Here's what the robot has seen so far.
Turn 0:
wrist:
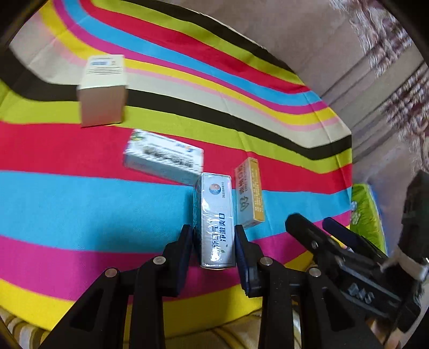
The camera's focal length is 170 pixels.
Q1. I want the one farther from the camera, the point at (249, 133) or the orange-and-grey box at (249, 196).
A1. point at (249, 133)

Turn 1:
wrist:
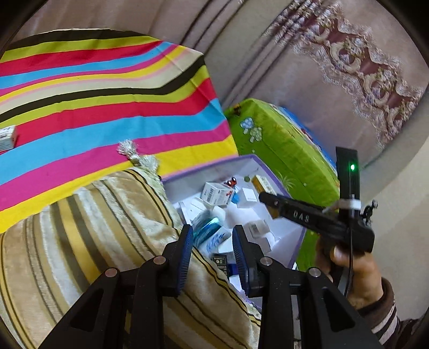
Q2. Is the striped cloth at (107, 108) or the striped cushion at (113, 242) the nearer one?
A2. striped cushion

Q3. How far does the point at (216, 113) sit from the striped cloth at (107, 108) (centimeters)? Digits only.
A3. 26.7

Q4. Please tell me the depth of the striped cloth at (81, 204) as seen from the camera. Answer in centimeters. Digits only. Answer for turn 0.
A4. 10.4

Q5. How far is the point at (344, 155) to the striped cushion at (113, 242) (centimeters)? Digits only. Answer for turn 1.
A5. 22.1

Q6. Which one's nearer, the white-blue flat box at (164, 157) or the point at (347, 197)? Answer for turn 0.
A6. white-blue flat box at (164, 157)

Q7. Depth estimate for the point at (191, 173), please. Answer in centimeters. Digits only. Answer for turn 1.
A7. 27.0

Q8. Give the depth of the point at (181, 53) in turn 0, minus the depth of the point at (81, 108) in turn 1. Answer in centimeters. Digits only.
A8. 10.7

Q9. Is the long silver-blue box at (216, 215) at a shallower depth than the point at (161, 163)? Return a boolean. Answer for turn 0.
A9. true

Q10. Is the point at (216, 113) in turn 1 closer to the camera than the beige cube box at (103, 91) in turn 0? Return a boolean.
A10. false

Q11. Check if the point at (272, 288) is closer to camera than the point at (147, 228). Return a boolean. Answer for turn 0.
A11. true

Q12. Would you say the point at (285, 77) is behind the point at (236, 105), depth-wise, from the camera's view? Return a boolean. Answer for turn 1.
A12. true

